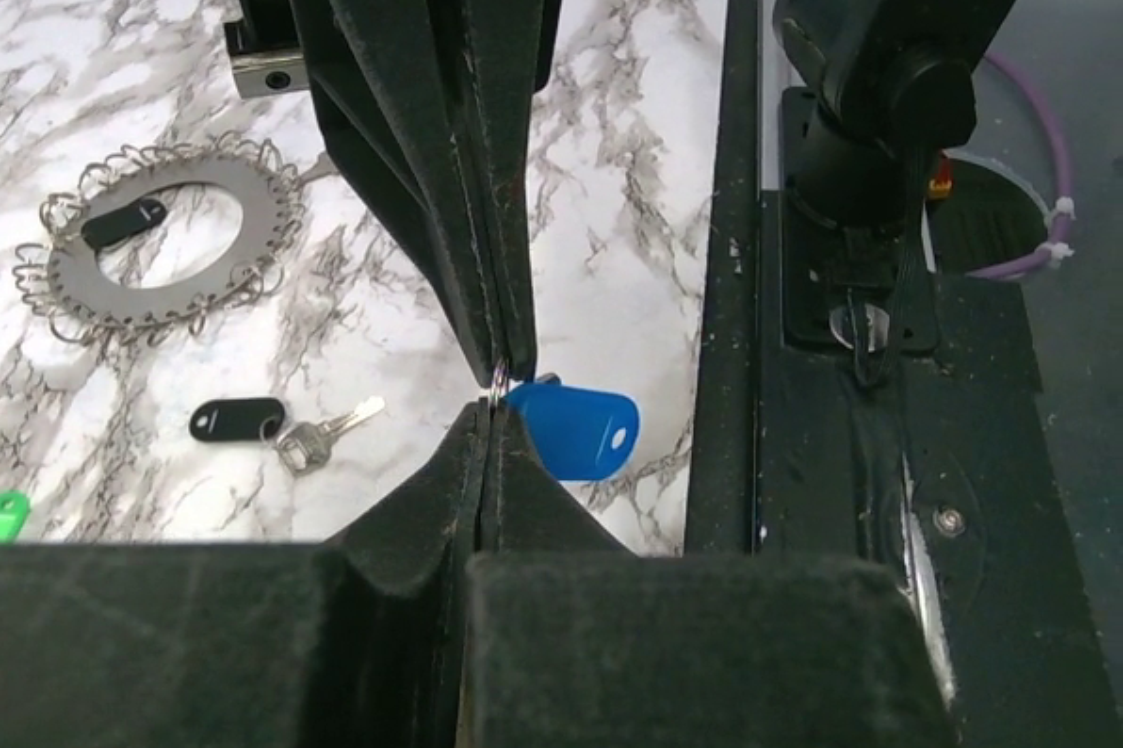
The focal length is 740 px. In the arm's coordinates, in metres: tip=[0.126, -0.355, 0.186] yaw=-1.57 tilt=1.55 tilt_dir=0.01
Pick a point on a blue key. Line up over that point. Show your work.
Blue key: pixel (581, 428)
Spot straight below the gripper: (541, 659)
Error right in the picture: about 0.018 m
Error up in the picture: about 0.008 m
Picture right, in the arm's axes = (cos(yaw), sin(yaw)) = (cos(-1.57), sin(-1.57)) = (0.001, -1.000)
Picture up, in the arm's axes = (-sin(yaw), cos(yaw)) = (1.000, 0.001)
Move = error right * picture right + error up * picture up = 0.018 * (0.001, -1.000) + 0.008 * (1.000, 0.001) = (0.008, -0.018) m
Target = tip + move = (0.126, -0.355) + (0.008, -0.018) = (0.134, -0.373) m
Distance to move = sqrt(0.008^2 + (-0.018)^2) = 0.01970 m
Already lined up (within 0.02 m)? 0.01970 < 0.02, so yes
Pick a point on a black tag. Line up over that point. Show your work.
Black tag: pixel (221, 419)
Spot straight below the gripper: (541, 659)
Error right in the picture: about -0.151 m
Error up in the picture: about 0.108 m
Picture right, in the arm's axes = (cos(yaw), sin(yaw)) = (cos(-1.57), sin(-1.57)) = (0.001, -1.000)
Picture up, in the arm's axes = (-sin(yaw), cos(yaw)) = (1.000, 0.001)
Move = error right * picture right + error up * picture up = -0.151 * (0.001, -1.000) + 0.108 * (1.000, 0.001) = (0.108, 0.151) m
Target = tip + move = (0.126, -0.355) + (0.108, 0.151) = (0.234, -0.204) m
Distance to move = sqrt(0.108^2 + 0.151^2) = 0.186 m
Already lined up (within 0.02 m)? 0.186 >= 0.02, so no
